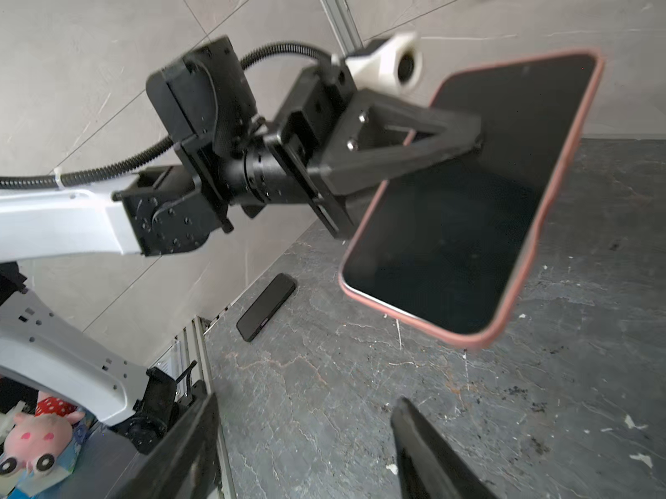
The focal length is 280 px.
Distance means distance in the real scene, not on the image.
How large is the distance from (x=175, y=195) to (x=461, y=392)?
0.345 metres

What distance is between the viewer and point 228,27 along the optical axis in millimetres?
567

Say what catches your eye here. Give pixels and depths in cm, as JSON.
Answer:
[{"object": "black phone", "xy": [266, 306], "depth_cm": 57.9}]

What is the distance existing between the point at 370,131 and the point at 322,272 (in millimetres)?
420

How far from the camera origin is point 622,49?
0.401 m

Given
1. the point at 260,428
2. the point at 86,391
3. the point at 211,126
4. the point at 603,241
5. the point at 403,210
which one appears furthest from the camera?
the point at 260,428

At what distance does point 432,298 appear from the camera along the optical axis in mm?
118

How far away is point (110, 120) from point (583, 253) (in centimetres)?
78.2

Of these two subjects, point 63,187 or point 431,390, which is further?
point 431,390

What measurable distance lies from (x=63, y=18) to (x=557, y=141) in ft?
2.351

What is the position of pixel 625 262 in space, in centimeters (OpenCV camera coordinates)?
(30.9, 1.3, 33.5)

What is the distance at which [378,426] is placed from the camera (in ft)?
1.118

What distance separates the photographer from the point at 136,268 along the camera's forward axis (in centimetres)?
61.2

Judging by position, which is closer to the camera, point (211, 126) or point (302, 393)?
point (211, 126)

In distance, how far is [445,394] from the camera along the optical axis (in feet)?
1.086

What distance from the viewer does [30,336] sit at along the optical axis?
0.273m

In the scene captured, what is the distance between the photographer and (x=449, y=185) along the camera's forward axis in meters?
0.144

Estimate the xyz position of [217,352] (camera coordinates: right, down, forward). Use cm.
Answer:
(-25.0, 20.9, 57.9)
